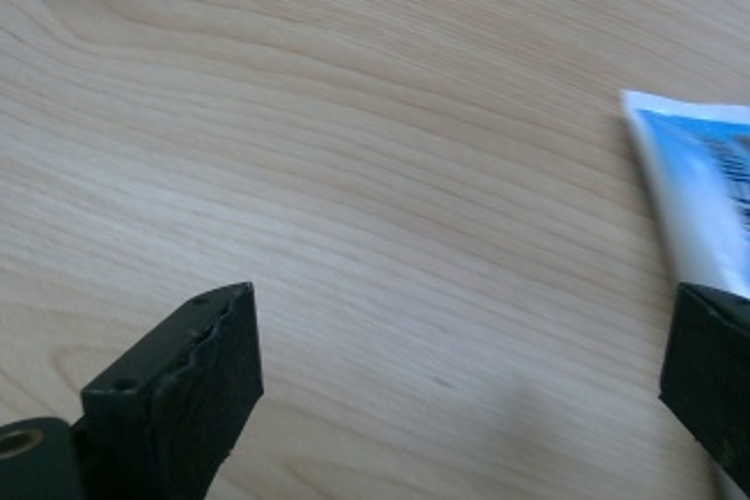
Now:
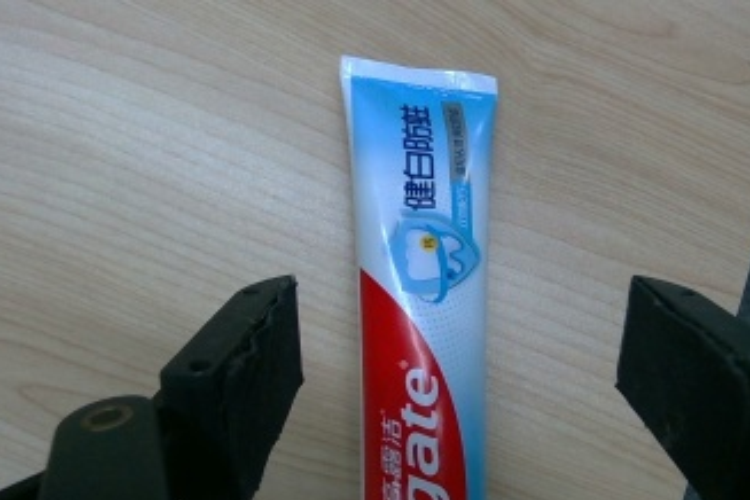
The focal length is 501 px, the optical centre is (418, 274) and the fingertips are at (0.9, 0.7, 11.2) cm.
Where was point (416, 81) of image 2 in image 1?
[699, 114]
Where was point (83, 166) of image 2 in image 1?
[360, 207]
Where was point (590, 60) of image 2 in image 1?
out of view
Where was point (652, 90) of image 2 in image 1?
out of view
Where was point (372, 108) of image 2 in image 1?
[670, 137]
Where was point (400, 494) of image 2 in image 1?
out of view
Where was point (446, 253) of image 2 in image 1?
out of view
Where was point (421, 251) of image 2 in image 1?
out of view
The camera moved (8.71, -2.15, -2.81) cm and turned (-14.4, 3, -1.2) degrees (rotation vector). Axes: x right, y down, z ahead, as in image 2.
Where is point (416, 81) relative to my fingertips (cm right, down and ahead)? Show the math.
In image 1: (699, 114)
Lens distortion: small
With the camera's turn undone = (699, 114) rotated by (14.4, -3, 1.2) degrees = (701, -26)
Disparity in x = 701 - 416 = 285 px
Pixels from centre = 701 - 418 = 283 px
Depth = (focal length × move right - pixels from centre × move ahead) / disparity = (501 × 8.71 - 283 × (-2.81)) / 285 = (4363.71 - (-795.23)) / 285 = 5158.94 / 285 = 18.1 cm
Right of the camera = (x - centre x) × depth / focal length = (416 - 418) × 18.1 / 501 = -0.1 cm
Down from the camera = (y - centre y) × depth / focal length = (81 - 274) × 18.1 / 501 = -7.0 cm
Offset = (right, down, depth) - fingertips = (-0.1, -7.0, 18.1) - (0.9, 0.7, 11.2) = (-1.0, -7.7, 6.9) cm
Between the fingers? no
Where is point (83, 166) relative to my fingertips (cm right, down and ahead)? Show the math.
In image 1: (360, 207)
Lens distortion: small
With the camera's turn undone = (360, 207) rotated by (14.4, -3, 1.2) degrees = (331, 69)
Disparity in x = 331 - 83 = 248 px
Pixels from centre = 331 - 418 = -87 px
Depth = (focal length × move right - pixels from centre × move ahead) / disparity = (501 × 8.71 - (-87) × (-2.81)) / 248 = (4363.71 - 244.47) / 248 = 4119.24 / 248 = 16.6 cm
Right of the camera = (x - centre x) × depth / focal length = (83 - 418) × 16.6 / 501 = -11.1 cm
Down from the camera = (y - centre y) × depth / focal length = (166 - 274) × 16.6 / 501 = -3.6 cm
Offset = (right, down, depth) - fingertips = (-11.1, -3.6, 16.6) - (0.9, 0.7, 11.2) = (-12.0, -4.3, 5.4) cm
Between the fingers? no
